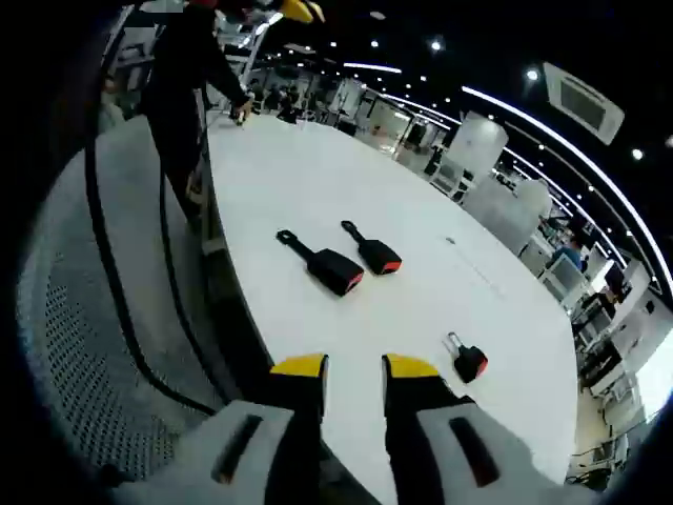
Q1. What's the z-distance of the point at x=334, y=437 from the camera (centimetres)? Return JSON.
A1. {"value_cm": 20.6}

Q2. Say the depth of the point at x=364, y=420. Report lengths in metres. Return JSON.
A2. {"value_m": 0.235}

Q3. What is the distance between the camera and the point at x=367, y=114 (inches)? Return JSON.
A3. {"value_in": 181.7}

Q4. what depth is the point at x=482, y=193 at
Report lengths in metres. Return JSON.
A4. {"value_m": 2.540}

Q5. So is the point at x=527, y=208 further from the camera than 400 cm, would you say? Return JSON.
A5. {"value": false}

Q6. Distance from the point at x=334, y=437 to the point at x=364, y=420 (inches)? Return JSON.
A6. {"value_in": 1.9}

